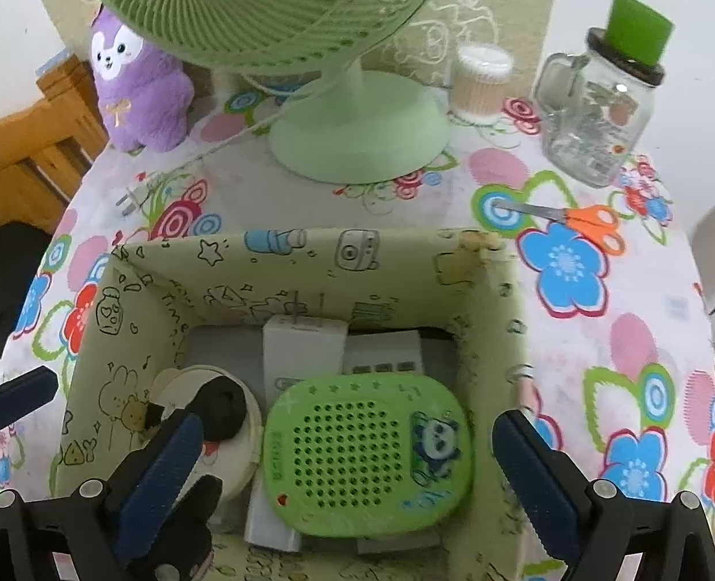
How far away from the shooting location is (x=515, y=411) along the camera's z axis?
0.099m

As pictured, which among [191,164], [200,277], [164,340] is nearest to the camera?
[200,277]

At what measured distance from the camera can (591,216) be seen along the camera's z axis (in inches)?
10.17

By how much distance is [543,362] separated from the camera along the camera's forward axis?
20.6 cm

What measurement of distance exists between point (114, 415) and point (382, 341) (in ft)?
0.494

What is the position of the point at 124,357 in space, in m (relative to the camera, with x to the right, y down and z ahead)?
(-0.121, 0.033, 0.151)

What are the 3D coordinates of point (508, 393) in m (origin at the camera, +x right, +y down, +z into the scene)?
(0.055, 0.036, 0.115)

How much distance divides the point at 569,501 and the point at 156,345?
0.205 meters

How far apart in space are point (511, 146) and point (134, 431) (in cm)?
37.5

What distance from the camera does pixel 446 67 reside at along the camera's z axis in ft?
1.094

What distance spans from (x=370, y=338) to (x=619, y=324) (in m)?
0.193

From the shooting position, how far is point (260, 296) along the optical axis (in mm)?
171

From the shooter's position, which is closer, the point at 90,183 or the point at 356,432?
the point at 356,432

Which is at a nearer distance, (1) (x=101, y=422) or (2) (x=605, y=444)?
(1) (x=101, y=422)

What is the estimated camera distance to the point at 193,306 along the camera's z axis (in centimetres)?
19.1

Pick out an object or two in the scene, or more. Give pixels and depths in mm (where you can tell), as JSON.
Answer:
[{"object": "white chargers", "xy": [304, 345], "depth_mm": 160}, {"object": "flowered tablecloth", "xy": [608, 380], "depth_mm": 196}, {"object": "green desk fan", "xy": [293, 7]}, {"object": "green perforated panda case", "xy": [367, 454], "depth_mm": 136}, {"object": "pale green doodle-print storage box", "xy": [304, 259], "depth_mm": 147}]

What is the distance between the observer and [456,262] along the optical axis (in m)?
0.141

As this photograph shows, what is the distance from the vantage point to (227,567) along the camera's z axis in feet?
0.352
